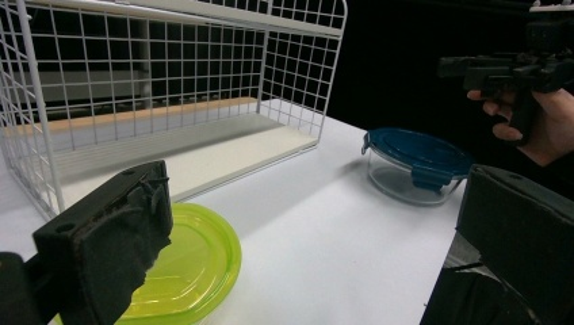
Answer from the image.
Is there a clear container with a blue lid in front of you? Yes, there is a clear container with a blue lid.
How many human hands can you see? One human hand is visible.
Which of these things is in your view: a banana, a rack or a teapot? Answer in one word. Rack
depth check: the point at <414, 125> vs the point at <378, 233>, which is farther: point at <414, 125>
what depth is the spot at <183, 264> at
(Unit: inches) 7.0
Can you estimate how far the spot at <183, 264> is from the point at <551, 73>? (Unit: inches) 15.3
